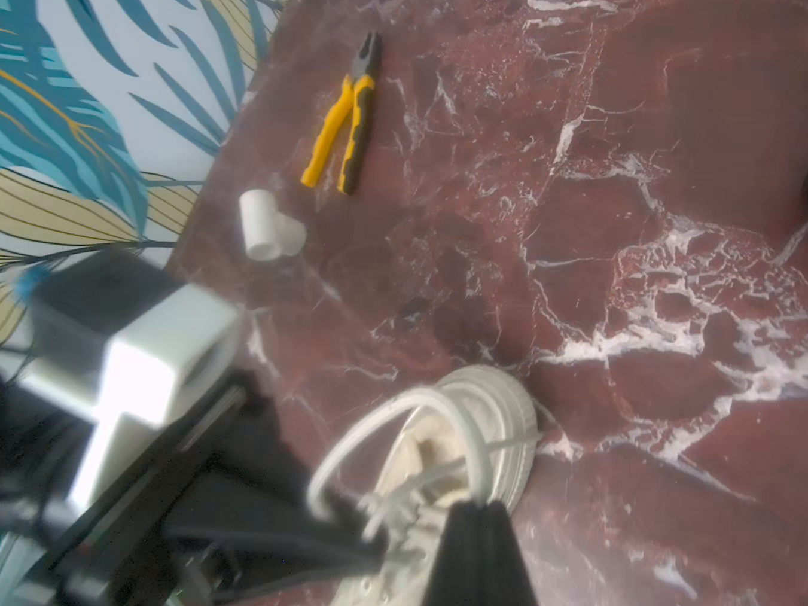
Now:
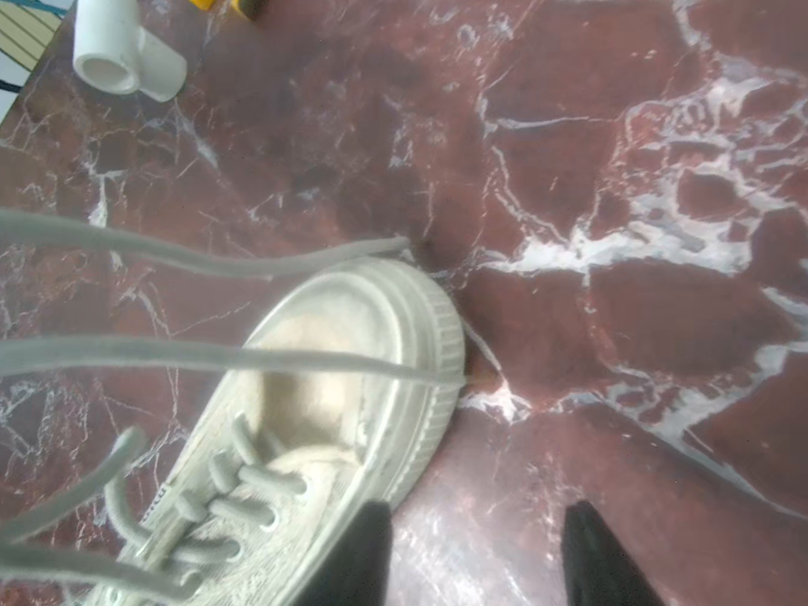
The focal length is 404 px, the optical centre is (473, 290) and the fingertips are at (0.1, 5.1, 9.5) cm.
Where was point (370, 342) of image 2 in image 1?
[485, 427]
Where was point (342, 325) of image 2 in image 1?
[467, 418]
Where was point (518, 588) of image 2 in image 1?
[591, 564]
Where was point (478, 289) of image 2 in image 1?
[537, 375]
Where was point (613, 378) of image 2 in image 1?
[631, 426]
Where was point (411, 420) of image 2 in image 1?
[513, 467]
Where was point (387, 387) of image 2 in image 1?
[499, 452]
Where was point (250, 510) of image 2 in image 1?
[429, 531]
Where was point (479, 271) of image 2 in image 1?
[537, 363]
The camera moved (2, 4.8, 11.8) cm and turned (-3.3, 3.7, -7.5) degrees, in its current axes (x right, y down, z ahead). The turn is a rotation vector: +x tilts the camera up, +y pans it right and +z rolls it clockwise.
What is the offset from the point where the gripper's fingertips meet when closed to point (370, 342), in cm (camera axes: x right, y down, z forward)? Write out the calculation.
Match in image 1: (485, 427)
Lens distortion: small
Without the rotation = (485, 427) rotated by (3.3, -3.7, 7.5) degrees = (443, 400)
Disparity in x = 443 - 370 = 73 px
Pixels from centre = 443 - 473 = -30 px
Depth = (focal length * move right - pixels from centre * move ahead) / disparity = (404 * 2 - (-30) * 11.8) / 73 = (808 - (-354)) / 73 = 1162 / 73 = 15.9 cm
Right of the camera ≈ -4.1 cm
Down from the camera ≈ 1.9 cm
From the fingertips = (right, down, depth) - fingertips = (-4.1, 1.9, 15.9) - (0.1, 5.1, 9.5) = (-4.2, -3.2, 6.4) cm
If I closed now, would that point be between the fingertips? no
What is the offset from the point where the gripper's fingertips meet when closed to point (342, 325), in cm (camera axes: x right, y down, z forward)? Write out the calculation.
Match in image 1: (467, 418)
Lens distortion: small
Without the rotation = (467, 418) rotated by (3.3, -3.7, 7.5) degrees = (426, 390)
Disparity in x = 426 - 342 = 84 px
Pixels from centre = 426 - 473 = -47 px
Depth = (focal length * move right - pixels from centre * move ahead) / disparity = (404 * 2 - (-47) * 11.8) / 84 = (808 - (-554.6)) / 84 = 1362.6 / 84 = 16.2 cm
Right of the camera = (x - centre x) * depth / focal length = (342 - 473) * 16.2 / 404 = -5.3 cm
Down from the camera = (y - centre y) * depth / focal length = (325 - 290) * 16.2 / 404 = 1.4 cm
From the fingertips = (right, down, depth) - fingertips = (-5.3, 1.4, 16.2) - (0.1, 5.1, 9.5) = (-5.4, -3.7, 6.7) cm
If I closed now, would that point be between the fingertips? no
